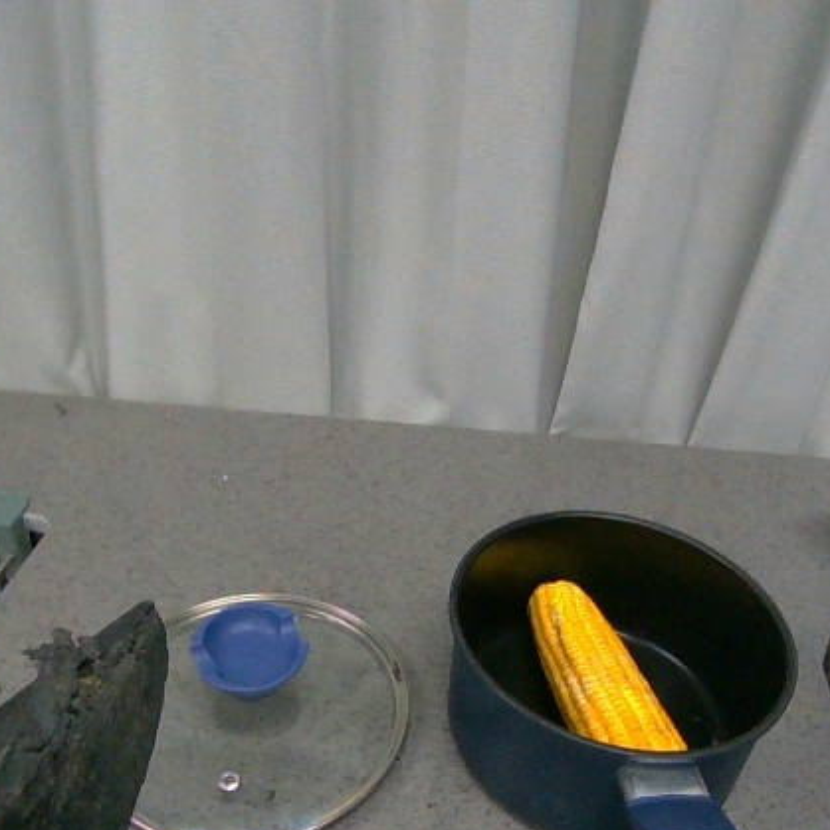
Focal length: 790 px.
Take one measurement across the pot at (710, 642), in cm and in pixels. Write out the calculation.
Real size ≈ 15.1 cm
Edge pixels: (452, 730), (767, 730)
Apparent size = 767 − 452 = 315 px
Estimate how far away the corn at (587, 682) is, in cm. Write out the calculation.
Real size ≈ 4.6 cm
Edge pixels: (557, 701), (631, 656)
Apparent size = √((631 − 557)² + (701 − 656)²) = 87 px
Distance from the camera = focal length × real size / apparent size = 790 × 4.6 / 87 = 41.8 cm
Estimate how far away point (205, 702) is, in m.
0.436
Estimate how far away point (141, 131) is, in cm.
59.1
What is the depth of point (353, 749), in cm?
41.6
